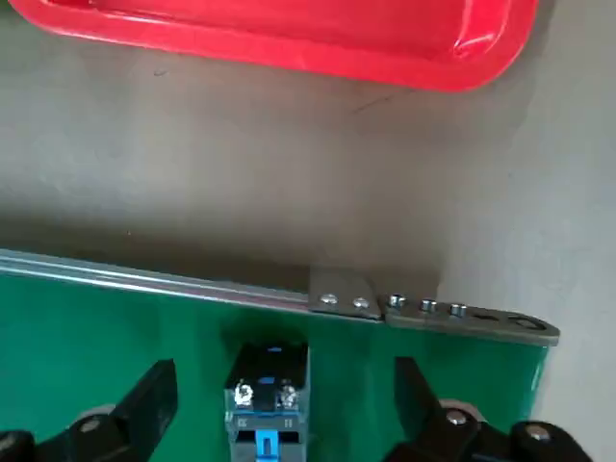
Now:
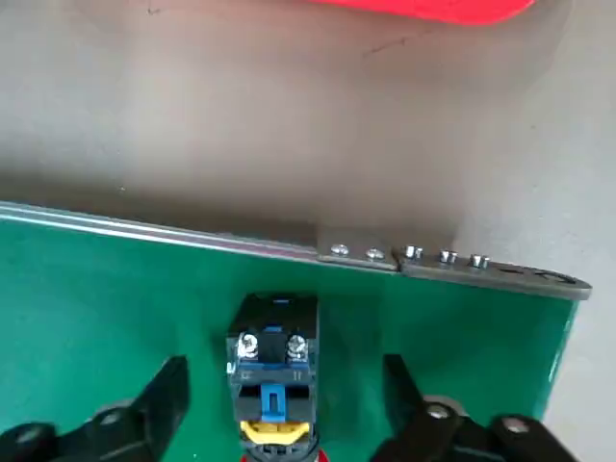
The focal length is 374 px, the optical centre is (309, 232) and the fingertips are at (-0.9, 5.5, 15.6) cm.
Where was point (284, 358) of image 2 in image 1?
[277, 406]
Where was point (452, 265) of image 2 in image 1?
[432, 313]
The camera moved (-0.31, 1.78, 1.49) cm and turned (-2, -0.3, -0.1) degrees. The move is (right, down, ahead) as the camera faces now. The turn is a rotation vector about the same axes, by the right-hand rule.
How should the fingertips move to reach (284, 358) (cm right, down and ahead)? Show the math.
Same point in image 1: (277, 406)
Lens distortion: small
With the camera's turn undone = (277, 406) rotated by (2, 0.3, 0.1) degrees = (279, 390)
Shift in y = 390 - 358 = 32 px
Pixels from centre = 390 - 232 = 158 px
Depth = (focal length * move down - pixels from centre * move ahead) / shift = (374 * 1.78 - 158 * 1.49) / 32 = (665.72 - 235.42) / 32 = 430.3 / 32 = 13.4 cm
Right of the camera = (x - centre x) * depth / focal length = (284 - 309) * 13.4 / 374 = -0.9 cm
Down from the camera = (y - centre y) * depth / focal length = (358 - 232) * 13.4 / 374 = 4.5 cm
From the fingertips = (right, down, depth) - fingertips = (-0.9, 4.5, 13.4) - (-0.9, 5.5, 15.6) = (0.0, -1.0, -2.2) cm
Between the fingers? maybe
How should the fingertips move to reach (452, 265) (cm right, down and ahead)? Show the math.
Same point in image 1: (432, 313)
Lens distortion: small
With the camera's turn undone = (432, 313) rotated by (2, 0.3, 0.1) degrees = (433, 300)
Shift in y = 300 - 265 = 35 px
Pixels from centre = 300 - 232 = 68 px
Depth = (focal length * move down - pixels from centre * move ahead) / shift = (374 * 1.78 - 68 * 1.49) / 35 = (665.72 - 101.32) / 35 = 564.4 / 35 = 16.1 cm
Right of the camera = (x - centre x) * depth / focal length = (452 - 309) * 16.1 / 374 = 6.2 cm
Down from the camera = (y - centre y) * depth / focal length = (265 - 232) * 16.1 / 374 = 1.4 cm
From the fingertips = (right, down, depth) - fingertips = (6.2, 1.4, 16.1) - (-0.9, 5.5, 15.6) = (7.1, -4.1, 0.5) cm
Between the fingers? no
